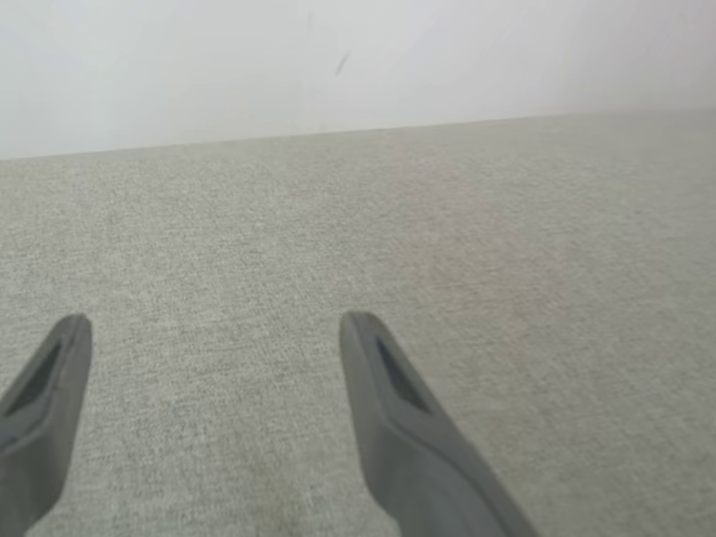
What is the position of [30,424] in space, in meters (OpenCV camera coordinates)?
(-0.042, 0.020, 0.072)

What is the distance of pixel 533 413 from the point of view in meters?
0.186

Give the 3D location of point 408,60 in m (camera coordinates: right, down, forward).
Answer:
(0.041, -0.185, 0.583)

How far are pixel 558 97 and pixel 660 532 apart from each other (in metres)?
0.570

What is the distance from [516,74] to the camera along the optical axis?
2.090ft

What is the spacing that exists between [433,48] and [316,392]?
0.475 metres

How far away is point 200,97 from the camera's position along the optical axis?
517 mm

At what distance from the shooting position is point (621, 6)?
0.645m

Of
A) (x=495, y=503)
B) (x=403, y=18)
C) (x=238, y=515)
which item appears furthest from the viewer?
(x=403, y=18)

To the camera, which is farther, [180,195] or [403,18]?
[403,18]

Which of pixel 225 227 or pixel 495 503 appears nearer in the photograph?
pixel 495 503

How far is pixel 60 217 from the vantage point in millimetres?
250

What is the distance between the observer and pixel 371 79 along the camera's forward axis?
0.577m

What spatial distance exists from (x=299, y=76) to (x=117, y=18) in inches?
6.41

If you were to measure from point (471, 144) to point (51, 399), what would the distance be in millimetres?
334

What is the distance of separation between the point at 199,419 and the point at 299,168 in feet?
0.614

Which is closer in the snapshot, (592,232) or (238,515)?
(238,515)

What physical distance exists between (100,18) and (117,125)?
3.36 inches

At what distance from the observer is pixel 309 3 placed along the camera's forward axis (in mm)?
520

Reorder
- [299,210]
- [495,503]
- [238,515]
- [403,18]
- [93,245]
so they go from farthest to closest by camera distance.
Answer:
[403,18]
[299,210]
[93,245]
[238,515]
[495,503]

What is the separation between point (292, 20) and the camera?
0.520 metres

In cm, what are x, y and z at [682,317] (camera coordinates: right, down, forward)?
(10.8, 1.7, 23.7)

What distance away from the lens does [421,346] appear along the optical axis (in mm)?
202
